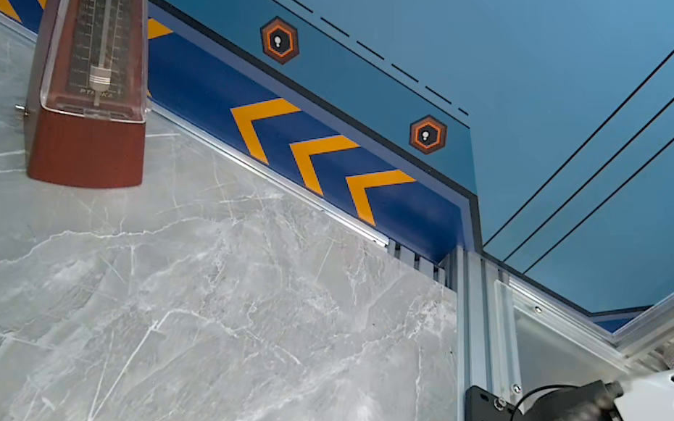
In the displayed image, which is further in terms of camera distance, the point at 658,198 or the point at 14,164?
the point at 658,198

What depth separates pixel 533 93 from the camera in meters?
0.535

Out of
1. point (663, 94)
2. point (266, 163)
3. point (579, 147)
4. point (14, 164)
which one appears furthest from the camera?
point (266, 163)

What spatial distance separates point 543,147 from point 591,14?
135 millimetres

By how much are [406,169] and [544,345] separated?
0.275 metres

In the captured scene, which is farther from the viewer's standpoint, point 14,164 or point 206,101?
point 206,101

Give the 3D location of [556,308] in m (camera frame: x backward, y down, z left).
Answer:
(-0.676, 0.132, -0.310)

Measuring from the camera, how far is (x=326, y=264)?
51.7cm

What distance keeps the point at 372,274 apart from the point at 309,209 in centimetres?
10.2

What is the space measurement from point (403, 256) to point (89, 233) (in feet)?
1.171

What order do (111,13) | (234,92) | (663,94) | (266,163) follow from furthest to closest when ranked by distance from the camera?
(266,163) → (234,92) → (663,94) → (111,13)

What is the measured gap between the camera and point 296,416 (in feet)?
1.260

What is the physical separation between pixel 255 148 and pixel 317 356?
0.298 metres

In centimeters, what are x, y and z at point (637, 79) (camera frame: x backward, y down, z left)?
(-50.7, -12.1, -30.4)

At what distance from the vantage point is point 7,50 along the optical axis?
0.506 metres

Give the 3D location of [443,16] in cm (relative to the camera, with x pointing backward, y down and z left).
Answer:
(-51.1, -17.9, -10.7)

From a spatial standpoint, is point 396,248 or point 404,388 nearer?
point 404,388

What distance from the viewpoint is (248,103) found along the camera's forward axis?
23.93 inches

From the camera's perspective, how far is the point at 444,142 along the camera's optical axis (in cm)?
58.5

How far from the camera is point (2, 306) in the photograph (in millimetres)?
337

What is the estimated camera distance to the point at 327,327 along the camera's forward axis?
46.1 cm

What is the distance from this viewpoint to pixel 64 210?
41.1 cm

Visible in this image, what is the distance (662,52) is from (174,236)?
0.497 metres
